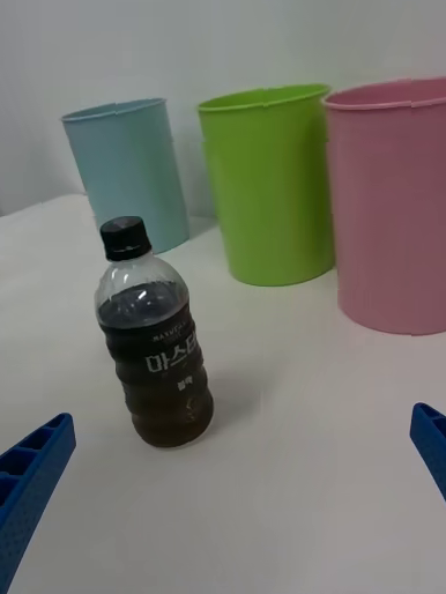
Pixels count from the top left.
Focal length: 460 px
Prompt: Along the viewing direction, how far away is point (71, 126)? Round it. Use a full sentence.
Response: The depth at point (71, 126) is 65 centimetres.

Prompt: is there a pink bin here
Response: Yes.

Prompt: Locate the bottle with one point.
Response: (156, 336)

